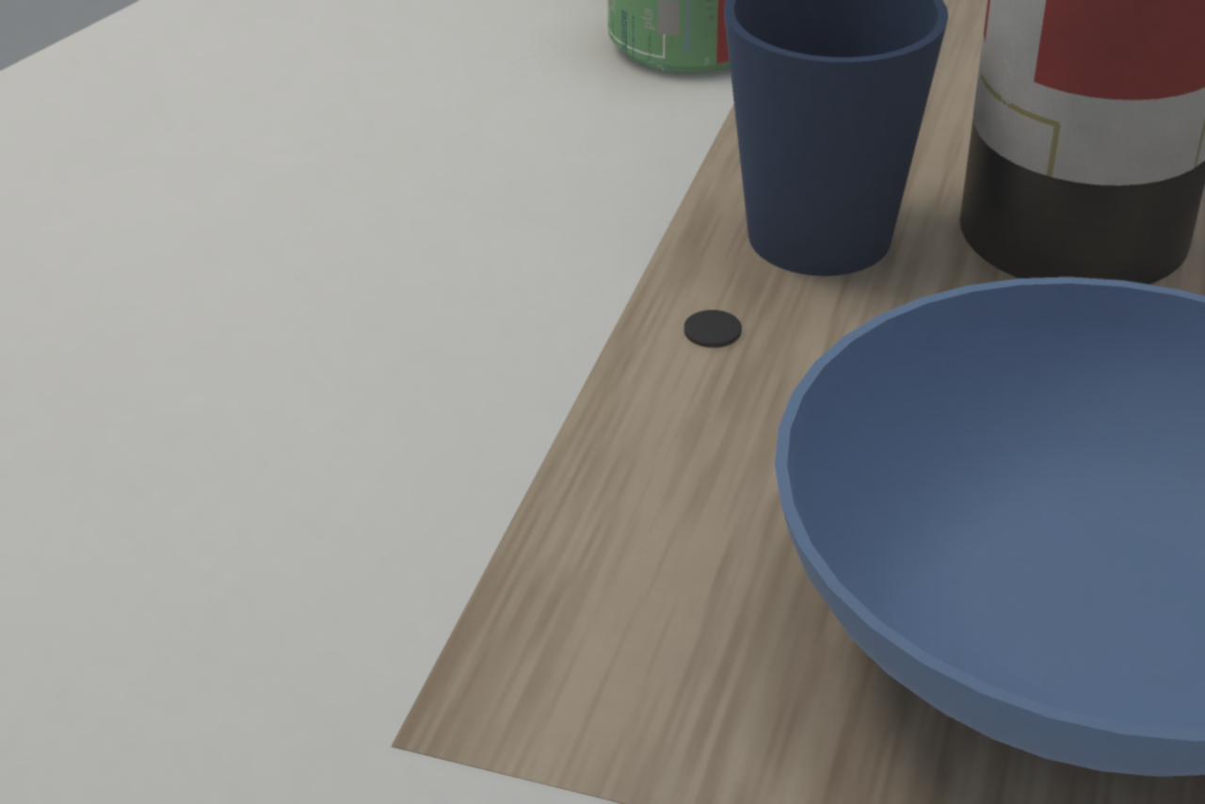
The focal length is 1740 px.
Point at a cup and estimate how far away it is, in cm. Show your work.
Location: (828, 122)
Endpoints: (737, 137), (917, 137)
Span in the image = 917 − 737 = 180 px
True span ≈ 5.6 cm
Distance = focal length × true span / span in the image = 1740 × 5.6 / 180 = 54.1 cm
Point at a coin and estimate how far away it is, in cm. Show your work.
Location: (713, 329)
Endpoints: (683, 329), (741, 329)
Span in the image = 741 − 683 = 58 px
True span ≈ 1.8 cm
Distance = focal length × true span / span in the image = 1740 × 1.8 / 58 = 54.0 cm
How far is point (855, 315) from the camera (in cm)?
54.9
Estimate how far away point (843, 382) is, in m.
0.458
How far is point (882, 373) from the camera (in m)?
0.468
